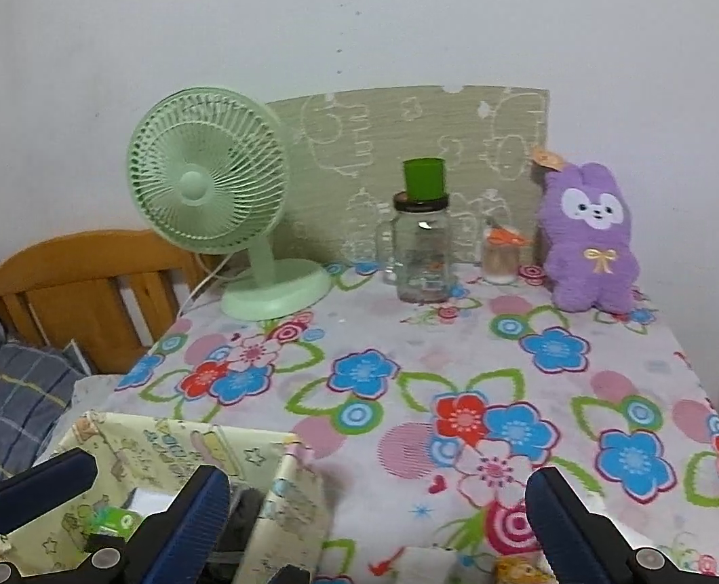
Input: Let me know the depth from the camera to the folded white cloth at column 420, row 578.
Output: 21.3cm.
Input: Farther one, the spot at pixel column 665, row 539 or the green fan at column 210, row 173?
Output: The green fan at column 210, row 173.
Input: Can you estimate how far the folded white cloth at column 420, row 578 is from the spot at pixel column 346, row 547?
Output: 6.5cm.
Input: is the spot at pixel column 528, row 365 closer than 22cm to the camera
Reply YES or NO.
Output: NO.
